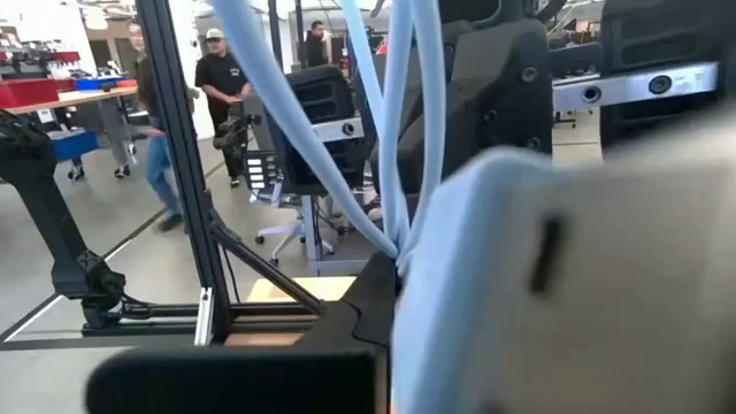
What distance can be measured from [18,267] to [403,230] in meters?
3.51

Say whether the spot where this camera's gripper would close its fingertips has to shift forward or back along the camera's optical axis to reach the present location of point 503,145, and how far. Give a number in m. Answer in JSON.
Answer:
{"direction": "forward", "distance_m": 0.030}

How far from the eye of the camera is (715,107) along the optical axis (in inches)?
5.09

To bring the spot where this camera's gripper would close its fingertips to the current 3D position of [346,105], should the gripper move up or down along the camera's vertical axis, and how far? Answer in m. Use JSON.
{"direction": "up", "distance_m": 0.068}

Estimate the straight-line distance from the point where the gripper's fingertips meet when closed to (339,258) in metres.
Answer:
2.22

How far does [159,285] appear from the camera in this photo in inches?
93.27

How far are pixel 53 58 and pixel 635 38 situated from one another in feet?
17.38

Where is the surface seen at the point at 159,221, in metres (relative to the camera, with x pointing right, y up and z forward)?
(-1.826, -0.151, 3.285)

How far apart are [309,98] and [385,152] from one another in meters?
0.10

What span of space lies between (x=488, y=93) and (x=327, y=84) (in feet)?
0.29

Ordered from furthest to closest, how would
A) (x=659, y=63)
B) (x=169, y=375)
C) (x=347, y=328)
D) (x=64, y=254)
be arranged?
(x=64, y=254)
(x=659, y=63)
(x=347, y=328)
(x=169, y=375)

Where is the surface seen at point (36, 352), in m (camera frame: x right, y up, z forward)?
(-1.651, -0.743, 1.859)

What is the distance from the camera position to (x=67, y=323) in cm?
205.3

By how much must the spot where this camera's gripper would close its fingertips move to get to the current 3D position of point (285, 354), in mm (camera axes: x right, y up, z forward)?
(-18, 5, -75)

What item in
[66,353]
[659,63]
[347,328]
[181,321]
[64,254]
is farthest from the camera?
[66,353]

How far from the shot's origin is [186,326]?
731 millimetres

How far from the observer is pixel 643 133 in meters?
0.14

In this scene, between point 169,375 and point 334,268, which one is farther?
point 334,268

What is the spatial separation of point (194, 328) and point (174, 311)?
0.08 metres

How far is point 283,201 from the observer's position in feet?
7.59

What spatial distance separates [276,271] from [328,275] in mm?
1587

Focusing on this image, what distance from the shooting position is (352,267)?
225.8cm

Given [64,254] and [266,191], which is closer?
[64,254]

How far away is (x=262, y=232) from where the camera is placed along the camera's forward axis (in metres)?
2.71

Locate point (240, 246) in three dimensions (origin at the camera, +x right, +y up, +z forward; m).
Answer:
(-0.224, -0.076, 0.667)

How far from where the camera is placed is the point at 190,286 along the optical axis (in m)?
2.34

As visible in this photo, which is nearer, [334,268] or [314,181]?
[314,181]
